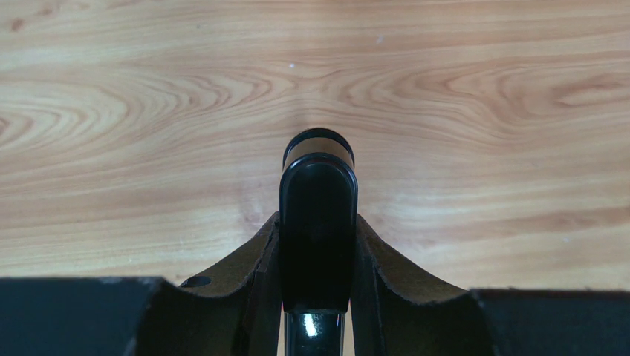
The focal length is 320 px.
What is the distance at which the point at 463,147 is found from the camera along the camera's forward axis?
234 millimetres

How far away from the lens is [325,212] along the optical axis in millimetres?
110

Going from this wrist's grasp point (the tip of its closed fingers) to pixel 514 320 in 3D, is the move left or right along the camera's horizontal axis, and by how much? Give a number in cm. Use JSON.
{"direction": "right", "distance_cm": 2.1}

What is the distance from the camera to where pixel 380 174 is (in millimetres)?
234

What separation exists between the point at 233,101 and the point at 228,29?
1.94 inches

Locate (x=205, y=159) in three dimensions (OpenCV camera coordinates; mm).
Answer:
(-82, -15, 229)

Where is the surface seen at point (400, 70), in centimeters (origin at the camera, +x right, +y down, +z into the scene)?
(5.7, -7.9, 22.8)

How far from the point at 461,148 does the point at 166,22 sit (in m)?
0.23

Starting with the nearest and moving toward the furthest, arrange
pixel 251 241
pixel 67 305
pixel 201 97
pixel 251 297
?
pixel 67 305, pixel 251 297, pixel 251 241, pixel 201 97

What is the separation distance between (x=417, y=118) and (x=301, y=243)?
155 mm

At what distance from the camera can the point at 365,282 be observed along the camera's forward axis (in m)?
0.09

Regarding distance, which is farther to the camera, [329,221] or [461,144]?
[461,144]

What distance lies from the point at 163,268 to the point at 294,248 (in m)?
0.17

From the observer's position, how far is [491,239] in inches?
9.50

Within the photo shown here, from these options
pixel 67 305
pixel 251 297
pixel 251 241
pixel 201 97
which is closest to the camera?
pixel 67 305

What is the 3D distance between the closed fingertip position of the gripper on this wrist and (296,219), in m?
0.04

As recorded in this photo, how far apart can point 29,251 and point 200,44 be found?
19.5 cm

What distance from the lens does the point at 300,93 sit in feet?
0.74

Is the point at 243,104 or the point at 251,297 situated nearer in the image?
the point at 251,297

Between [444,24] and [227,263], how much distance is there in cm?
22.3

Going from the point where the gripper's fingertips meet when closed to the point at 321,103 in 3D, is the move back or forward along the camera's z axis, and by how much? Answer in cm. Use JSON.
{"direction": "forward", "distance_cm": 7.9}

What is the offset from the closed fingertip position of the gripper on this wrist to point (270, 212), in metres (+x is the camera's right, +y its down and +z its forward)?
(-0.035, 0.005, 0.085)

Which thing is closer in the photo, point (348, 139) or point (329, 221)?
point (329, 221)

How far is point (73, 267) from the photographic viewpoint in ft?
0.76

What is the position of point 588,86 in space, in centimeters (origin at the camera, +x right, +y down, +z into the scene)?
(19.6, -6.9, 23.3)

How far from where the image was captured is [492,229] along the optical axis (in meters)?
0.24

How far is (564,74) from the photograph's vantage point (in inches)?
9.11
